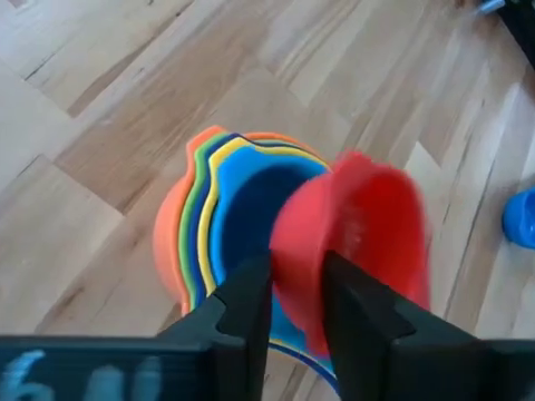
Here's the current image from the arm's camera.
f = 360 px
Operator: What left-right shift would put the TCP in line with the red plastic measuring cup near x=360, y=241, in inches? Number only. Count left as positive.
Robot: -0.9
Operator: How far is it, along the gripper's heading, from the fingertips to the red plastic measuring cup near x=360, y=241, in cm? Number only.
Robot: 1.7
